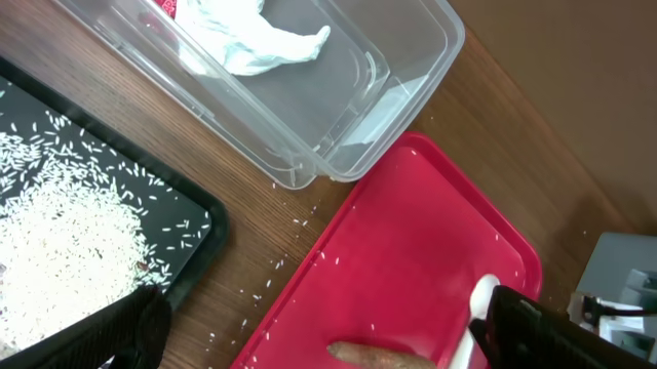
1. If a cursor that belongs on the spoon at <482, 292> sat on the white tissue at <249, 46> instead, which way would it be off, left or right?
Left.
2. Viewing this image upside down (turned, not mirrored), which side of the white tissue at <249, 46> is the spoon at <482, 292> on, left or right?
Left.
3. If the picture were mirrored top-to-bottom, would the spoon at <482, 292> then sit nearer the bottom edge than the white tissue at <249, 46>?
No.
